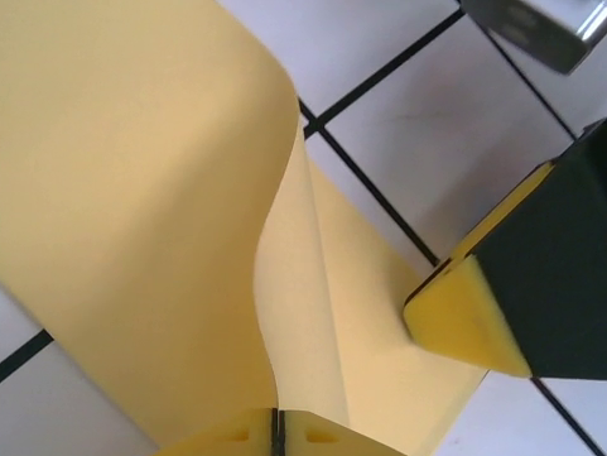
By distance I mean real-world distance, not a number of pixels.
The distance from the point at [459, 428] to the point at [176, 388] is 0.092m.
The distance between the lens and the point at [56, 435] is 0.116m.
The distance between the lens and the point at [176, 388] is 0.130m.
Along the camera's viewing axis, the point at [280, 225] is 0.155m out.
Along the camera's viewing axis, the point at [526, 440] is 0.169m out.
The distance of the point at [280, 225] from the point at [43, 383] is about 0.079m.
